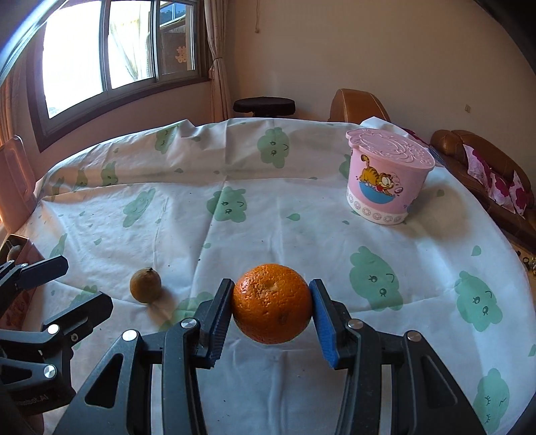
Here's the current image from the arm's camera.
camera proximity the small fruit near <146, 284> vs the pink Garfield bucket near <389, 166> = small fruit
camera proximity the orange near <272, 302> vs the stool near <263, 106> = orange
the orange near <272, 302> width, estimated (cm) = 4
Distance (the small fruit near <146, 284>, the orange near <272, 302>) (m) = 0.10
